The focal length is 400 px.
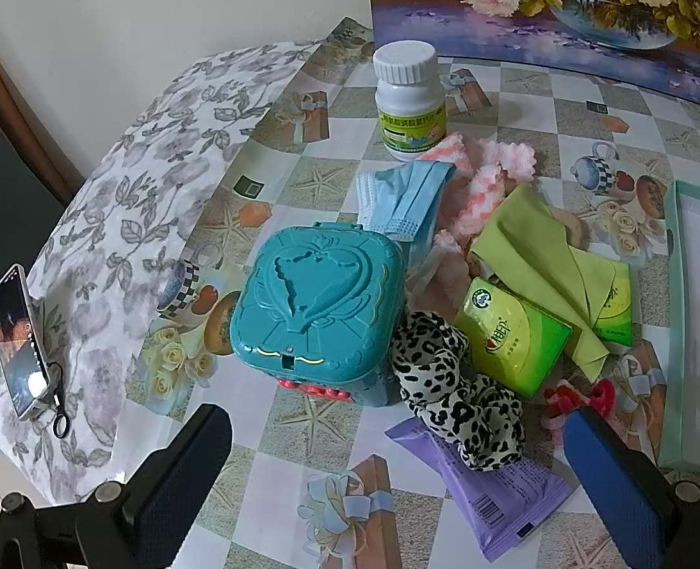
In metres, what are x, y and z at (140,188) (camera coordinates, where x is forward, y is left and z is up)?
(0.432, 0.264, 0.120)

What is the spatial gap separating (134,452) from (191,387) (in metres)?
0.073

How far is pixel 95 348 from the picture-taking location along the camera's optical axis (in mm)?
319

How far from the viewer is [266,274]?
200 mm

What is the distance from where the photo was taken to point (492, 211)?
10.51 inches

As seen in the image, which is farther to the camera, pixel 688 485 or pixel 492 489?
pixel 492 489

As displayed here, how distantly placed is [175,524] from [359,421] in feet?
0.578

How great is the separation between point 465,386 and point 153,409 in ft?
0.742

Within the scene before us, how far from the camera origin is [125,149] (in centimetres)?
50.4

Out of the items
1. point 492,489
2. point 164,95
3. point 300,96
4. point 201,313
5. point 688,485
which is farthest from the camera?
point 164,95

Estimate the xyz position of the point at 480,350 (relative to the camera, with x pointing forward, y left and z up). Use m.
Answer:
(0.211, -0.073, -0.038)

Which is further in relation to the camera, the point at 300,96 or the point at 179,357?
the point at 300,96

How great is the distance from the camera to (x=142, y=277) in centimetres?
34.9

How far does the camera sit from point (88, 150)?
3.325 ft

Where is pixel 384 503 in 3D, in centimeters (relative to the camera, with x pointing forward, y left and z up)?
(20.7, -1.8, -13.0)

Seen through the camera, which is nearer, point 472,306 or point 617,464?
point 617,464

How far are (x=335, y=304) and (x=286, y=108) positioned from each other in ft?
1.025

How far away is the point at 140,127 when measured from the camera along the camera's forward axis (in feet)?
1.741

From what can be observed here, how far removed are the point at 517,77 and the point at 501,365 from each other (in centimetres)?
36.7

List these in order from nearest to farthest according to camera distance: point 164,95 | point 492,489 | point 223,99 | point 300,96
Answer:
1. point 492,489
2. point 300,96
3. point 223,99
4. point 164,95

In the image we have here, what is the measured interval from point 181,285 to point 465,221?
22.9cm

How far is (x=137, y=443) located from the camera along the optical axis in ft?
0.824

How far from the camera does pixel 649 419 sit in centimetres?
18.9
